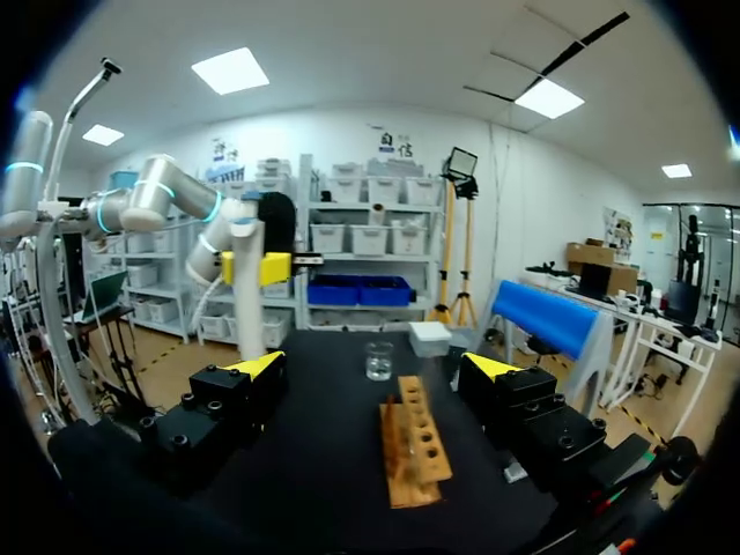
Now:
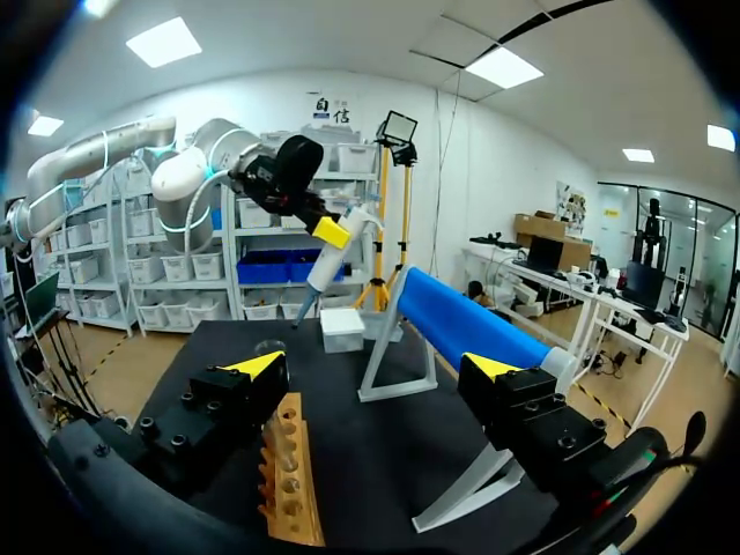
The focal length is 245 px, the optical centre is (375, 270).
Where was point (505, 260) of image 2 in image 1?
[559, 288]
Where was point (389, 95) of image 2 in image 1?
[447, 129]
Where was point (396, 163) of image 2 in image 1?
[458, 196]
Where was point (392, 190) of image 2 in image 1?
[456, 221]
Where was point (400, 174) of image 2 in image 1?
[463, 206]
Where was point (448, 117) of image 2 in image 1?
[502, 150]
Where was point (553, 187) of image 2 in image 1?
[601, 214]
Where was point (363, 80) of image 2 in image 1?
[422, 115]
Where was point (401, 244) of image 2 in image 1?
[464, 273]
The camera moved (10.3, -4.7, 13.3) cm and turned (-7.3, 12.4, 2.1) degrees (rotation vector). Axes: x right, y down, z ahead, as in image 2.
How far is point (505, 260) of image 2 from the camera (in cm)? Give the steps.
In image 1: (559, 288)
Lens distortion: too large to triangulate
Depth ≈ 190.8 cm
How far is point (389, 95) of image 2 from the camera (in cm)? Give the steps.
In image 1: (447, 129)
Lens distortion: too large to triangulate
Depth ≈ 212.9 cm
